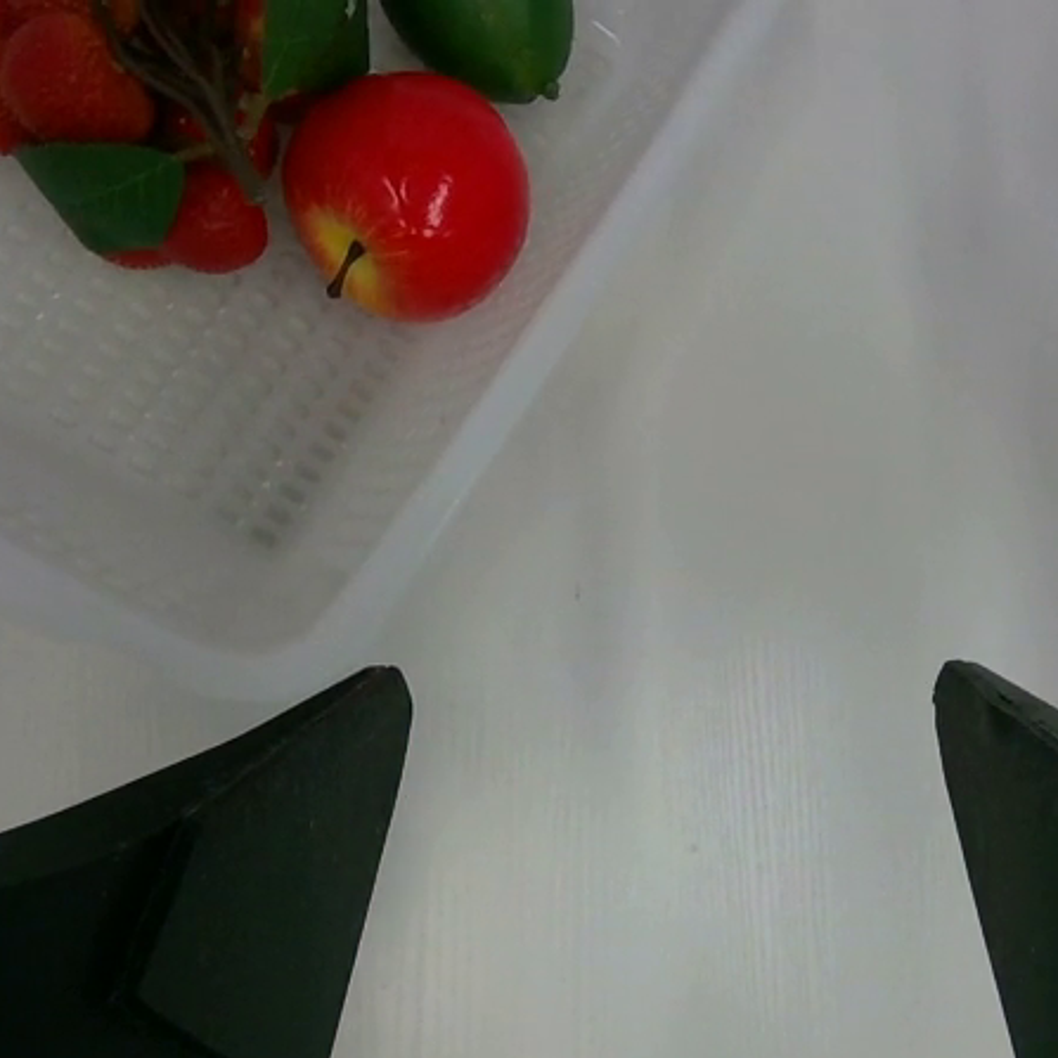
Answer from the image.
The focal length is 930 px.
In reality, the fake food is 79 millimeters wide.
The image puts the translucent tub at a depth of 333 millimeters.
